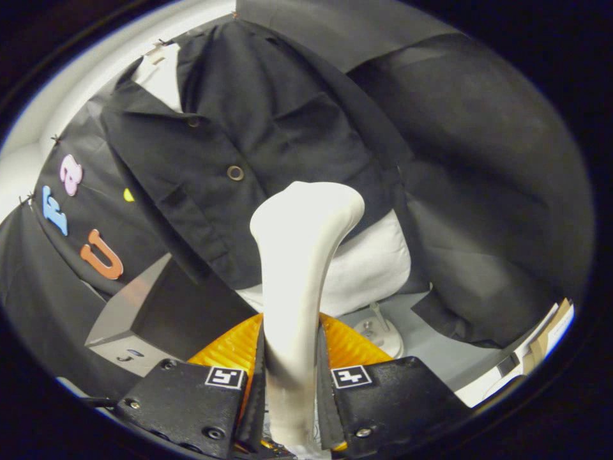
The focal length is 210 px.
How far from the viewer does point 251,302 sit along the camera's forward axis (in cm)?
37.3

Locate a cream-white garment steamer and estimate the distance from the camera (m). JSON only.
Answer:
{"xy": [297, 255], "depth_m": 0.123}

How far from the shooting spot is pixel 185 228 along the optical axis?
31.5cm

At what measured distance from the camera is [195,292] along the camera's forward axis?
42.6 cm

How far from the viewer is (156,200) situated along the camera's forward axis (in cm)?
29.3

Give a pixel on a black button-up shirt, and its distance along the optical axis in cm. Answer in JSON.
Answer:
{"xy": [236, 147], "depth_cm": 27.1}

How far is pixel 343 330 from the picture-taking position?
4.27 inches

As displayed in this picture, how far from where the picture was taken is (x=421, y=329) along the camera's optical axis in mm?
880

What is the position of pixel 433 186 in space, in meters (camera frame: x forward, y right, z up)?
(0.543, 0.402, 0.155)

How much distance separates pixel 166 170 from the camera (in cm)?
27.1

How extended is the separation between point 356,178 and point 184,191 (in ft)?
0.893

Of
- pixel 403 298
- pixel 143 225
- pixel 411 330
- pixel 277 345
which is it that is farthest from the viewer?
pixel 403 298

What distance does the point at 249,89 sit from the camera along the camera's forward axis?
22.7cm

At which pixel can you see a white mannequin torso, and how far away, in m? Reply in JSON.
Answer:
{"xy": [370, 264], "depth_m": 0.333}

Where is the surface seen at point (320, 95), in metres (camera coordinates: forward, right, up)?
(0.245, 0.026, 0.232)

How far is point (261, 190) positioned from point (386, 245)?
0.222 metres

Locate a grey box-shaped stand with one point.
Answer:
(129,317)

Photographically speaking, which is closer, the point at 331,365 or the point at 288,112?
the point at 331,365

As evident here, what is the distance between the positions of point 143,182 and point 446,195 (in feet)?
2.503

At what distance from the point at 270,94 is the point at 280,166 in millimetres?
135

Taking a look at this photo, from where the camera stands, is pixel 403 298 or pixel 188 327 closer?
pixel 188 327
